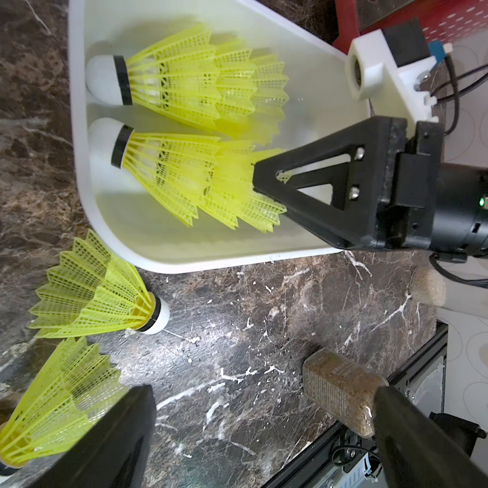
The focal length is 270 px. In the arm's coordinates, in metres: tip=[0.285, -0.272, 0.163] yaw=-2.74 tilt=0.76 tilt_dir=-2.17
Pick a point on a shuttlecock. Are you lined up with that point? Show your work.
Shuttlecock: pixel (18, 444)
Spot straight below the gripper: (151, 307)
Offset right in the picture ≈ -0.075 m
Offset up in the picture ≈ -0.058 m
Picture right, in the arm's axes = (cos(yaw), sin(yaw)) = (cos(-2.74), sin(-2.74)) = (-0.920, -0.391)
Picture up, in the arm's axes = (-sin(yaw), cos(yaw)) = (0.391, -0.920)
Move = offset right × picture right + offset up × picture up = -0.075 × (-0.920, -0.391) + (-0.058) × (0.391, -0.920) = (0.046, 0.083) m
Goal = tip + move = (0.285, -0.272) + (0.046, 0.083) = (0.331, -0.189) m
Length of the move = √(0.046² + 0.083²) = 0.095 m
Lined up (within 0.02 m)? 0.095 ≥ 0.02, so no
